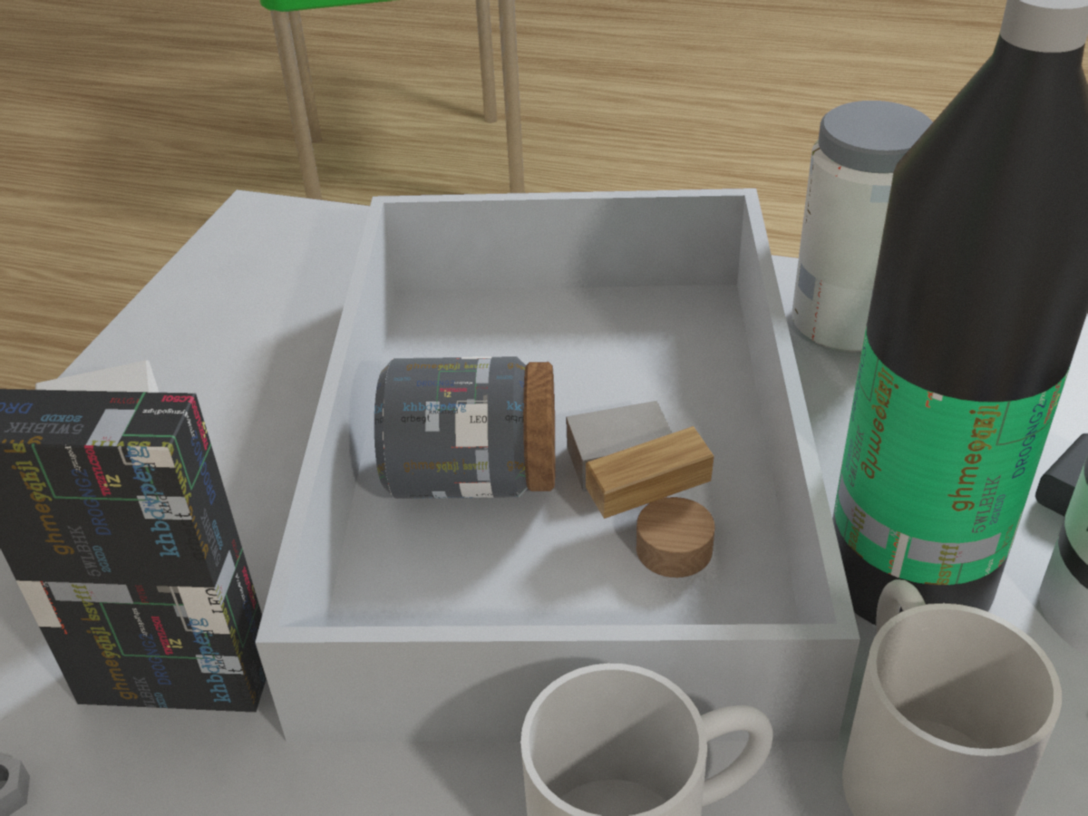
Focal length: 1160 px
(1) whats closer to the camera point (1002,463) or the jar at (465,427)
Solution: point (1002,463)
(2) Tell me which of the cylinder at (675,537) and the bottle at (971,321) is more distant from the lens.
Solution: cylinder
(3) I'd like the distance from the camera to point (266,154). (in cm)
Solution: 245.3
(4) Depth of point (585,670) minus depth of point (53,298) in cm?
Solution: -159.3
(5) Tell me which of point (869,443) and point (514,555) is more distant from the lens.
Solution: point (514,555)
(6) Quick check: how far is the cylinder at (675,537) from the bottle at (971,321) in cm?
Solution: 20.8
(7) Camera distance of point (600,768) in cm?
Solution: 52.2
